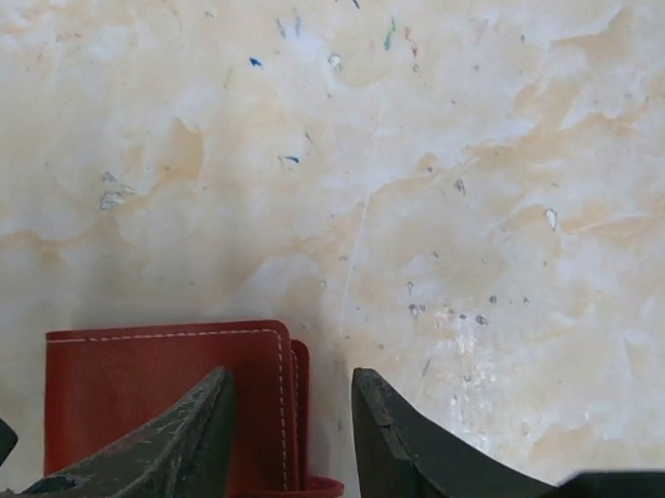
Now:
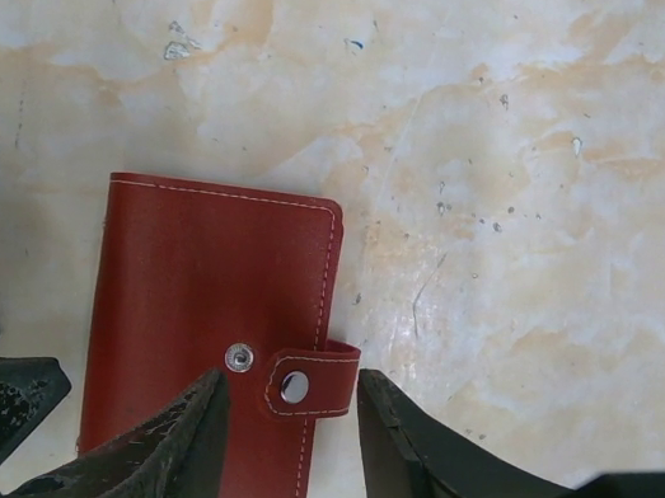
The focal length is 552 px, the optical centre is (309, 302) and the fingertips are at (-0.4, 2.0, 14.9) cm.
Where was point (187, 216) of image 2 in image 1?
[124, 365]
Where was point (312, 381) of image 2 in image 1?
out of view
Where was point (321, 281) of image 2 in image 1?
[278, 409]
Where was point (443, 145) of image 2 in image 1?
[402, 243]
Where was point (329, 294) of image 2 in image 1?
[296, 423]
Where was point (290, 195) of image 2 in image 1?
[229, 323]
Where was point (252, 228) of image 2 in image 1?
[194, 365]
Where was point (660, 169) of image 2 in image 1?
[653, 226]
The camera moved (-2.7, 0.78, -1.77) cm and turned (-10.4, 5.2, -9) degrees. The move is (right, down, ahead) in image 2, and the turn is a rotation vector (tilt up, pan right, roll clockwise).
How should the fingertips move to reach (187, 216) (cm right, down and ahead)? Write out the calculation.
Same point in image 1: (124, 365)
Lens distortion: small
Without the rotation = (124, 365) rotated by (10.4, -5.2, 9) degrees = (66, 230)
Shift in x = 66 − 187 = -121 px
Pixels from centre = 66 − 309 = -243 px
Depth = (focal length × move right − pixels from centre × move ahead) ÷ shift = (552 × (-2.7) − (-243) × (-1.77)) ÷ (-121) = (-1490.4 − 430.11) ÷ (-121) = -1920.51 ÷ (-121) = 15.9 cm
Right of the camera = (x − centre x) × depth ÷ focal length = (187 − 309) × 15.9 ÷ 552 = -3.5 cm
Down from the camera = (y − centre y) × depth ÷ focal length = (216 − 302) × 15.9 ÷ 552 = -2.5 cm
From the fingertips = (right, down, depth) − fingertips = (-3.5, -2.5, 15.9) − (-0.4, 2.0, 14.9) = (-3.1, -4.5, 1.0) cm
Would closing now pinch that exact spot? no
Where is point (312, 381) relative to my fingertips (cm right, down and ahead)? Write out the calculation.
Same point in image 1: out of view, so can't triangulate
Depth ≈ 16.8 cm
Right of the camera = (x − centre x) × depth ÷ focal length = (312 − 309) × 16.8 ÷ 552 = 0.1 cm
Down from the camera = (y − centre y) × depth ÷ focal length = (381 − 302) × 16.8 ÷ 552 = 2.4 cm
From the fingertips = (right, down, depth) − fingertips = (0.1, 2.4, 16.8) − (-0.4, 2.0, 14.9) = (0.5, 0.4, 1.9) cm
Would closing now pinch that exact spot? maybe
